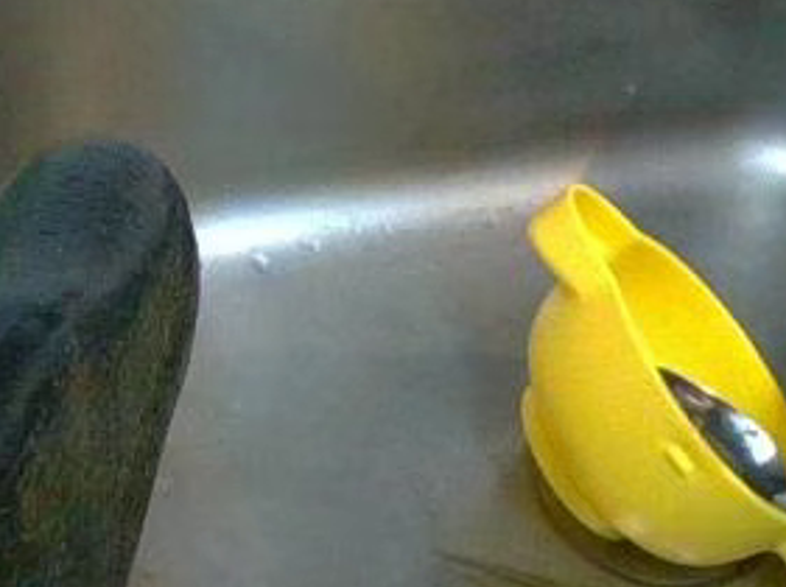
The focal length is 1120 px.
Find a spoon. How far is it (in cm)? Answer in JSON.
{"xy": [739, 443], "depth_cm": 36.2}
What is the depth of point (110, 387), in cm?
7.7
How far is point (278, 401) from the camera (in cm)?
38.8
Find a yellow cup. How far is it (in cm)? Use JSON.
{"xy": [622, 457], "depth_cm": 33.4}
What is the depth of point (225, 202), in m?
0.425
